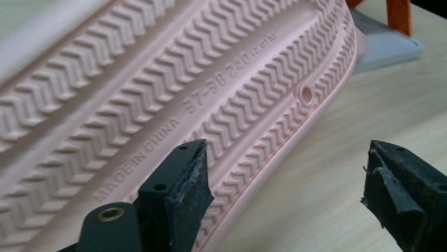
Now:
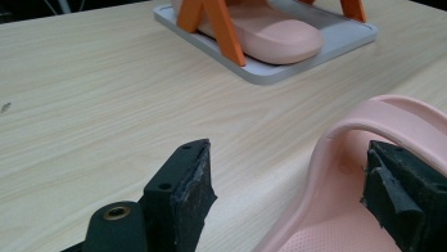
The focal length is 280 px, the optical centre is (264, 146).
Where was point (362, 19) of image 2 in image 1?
[408, 33]
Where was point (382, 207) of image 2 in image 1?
on the gripper
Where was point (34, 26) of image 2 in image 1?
out of view
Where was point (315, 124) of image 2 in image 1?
[350, 138]
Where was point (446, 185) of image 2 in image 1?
on the gripper
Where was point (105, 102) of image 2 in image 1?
hidden
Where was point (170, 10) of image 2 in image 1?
out of view
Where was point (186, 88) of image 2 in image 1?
hidden
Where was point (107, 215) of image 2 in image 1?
on the gripper
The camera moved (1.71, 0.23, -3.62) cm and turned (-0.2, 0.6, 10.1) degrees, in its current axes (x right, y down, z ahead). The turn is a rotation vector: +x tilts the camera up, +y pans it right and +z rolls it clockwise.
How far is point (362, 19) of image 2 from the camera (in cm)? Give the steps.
In image 1: (408, 33)
Lens distortion: small
With the camera's turn undone = (408, 33) rotated by (0.2, -0.6, -10.1) degrees = (383, 9)
Shift in x = 383 − 362 = 21 px
Pixels from centre = 383 − 264 = 119 px
Depth = (focal length × move right − pixels from centre × move ahead) ÷ shift = (280 × 1.71 − 119 × (-3.62)) ÷ 21 = (478.8 − (-430.78)) ÷ 21 = 909.58 ÷ 21 = 43.3 cm
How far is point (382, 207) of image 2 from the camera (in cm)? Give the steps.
In image 1: it moves with the camera, so can't triangulate
Estimated depth ≈ 8.4 cm
